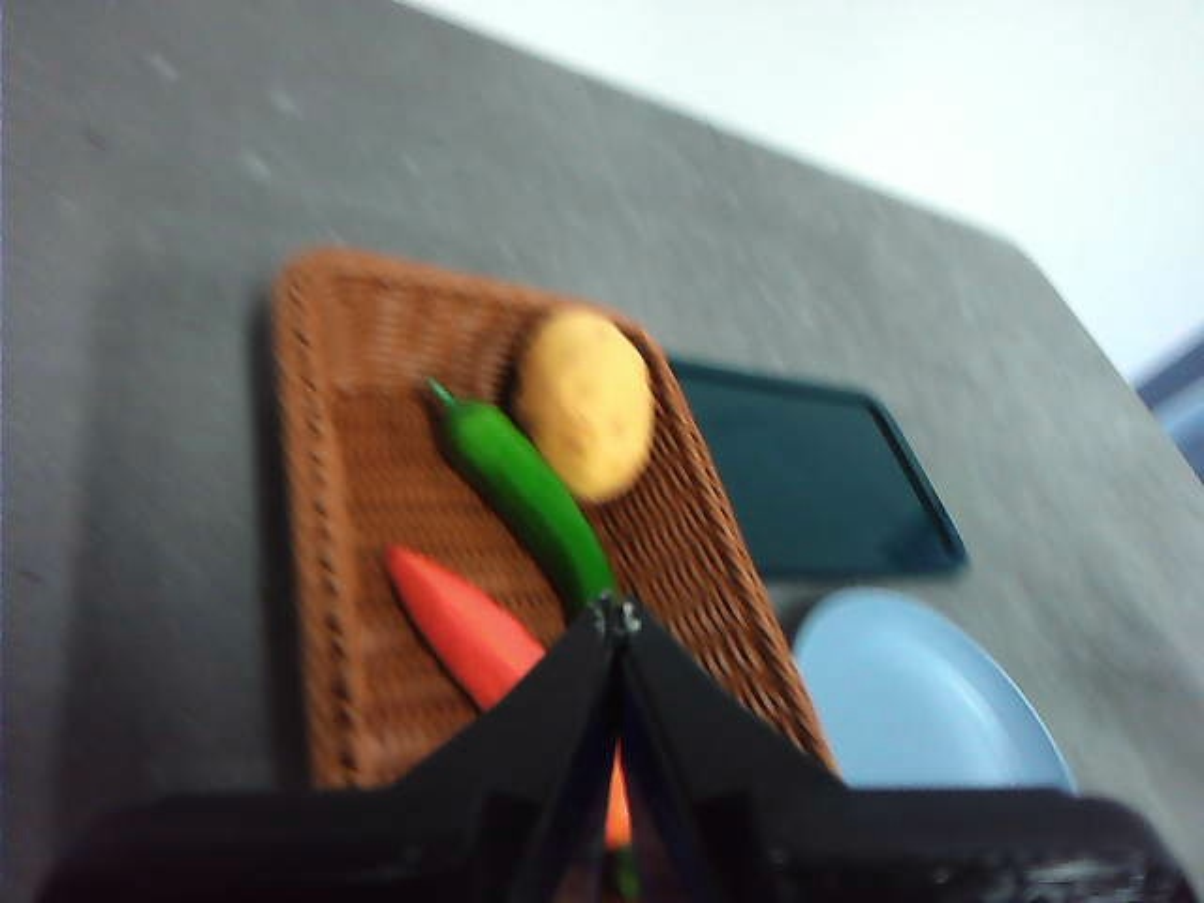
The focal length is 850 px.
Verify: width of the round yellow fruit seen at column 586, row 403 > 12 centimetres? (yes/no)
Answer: no
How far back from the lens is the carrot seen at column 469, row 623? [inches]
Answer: roughly 12.6 inches
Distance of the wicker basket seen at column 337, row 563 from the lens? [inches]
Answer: roughly 10.9 inches
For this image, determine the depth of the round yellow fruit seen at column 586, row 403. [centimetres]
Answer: roughly 38.1 centimetres
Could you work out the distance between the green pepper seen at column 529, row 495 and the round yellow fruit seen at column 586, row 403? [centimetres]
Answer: roughly 4.8 centimetres
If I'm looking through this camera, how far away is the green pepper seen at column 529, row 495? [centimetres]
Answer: roughly 37.1 centimetres
